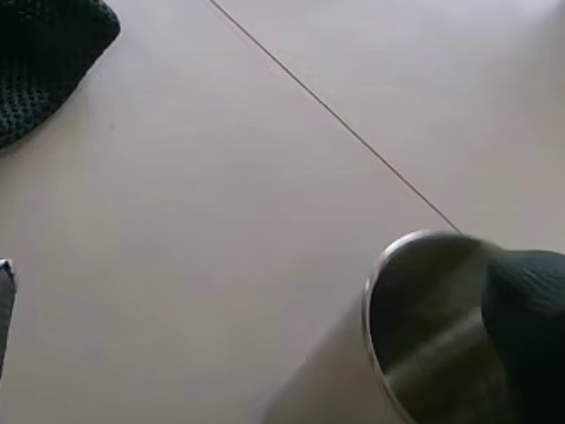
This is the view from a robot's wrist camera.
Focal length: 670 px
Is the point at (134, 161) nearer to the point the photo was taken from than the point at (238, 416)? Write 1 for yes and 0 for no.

0

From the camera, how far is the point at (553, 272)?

Its depth is about 90 millimeters.

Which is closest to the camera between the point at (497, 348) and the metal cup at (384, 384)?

The point at (497, 348), I think.

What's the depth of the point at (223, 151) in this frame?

Somewhere near 262 millimeters.

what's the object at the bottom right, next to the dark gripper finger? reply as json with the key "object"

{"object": "metal cup"}

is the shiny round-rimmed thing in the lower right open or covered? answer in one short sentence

it's open, with no lid on it.

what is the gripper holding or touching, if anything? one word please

cup

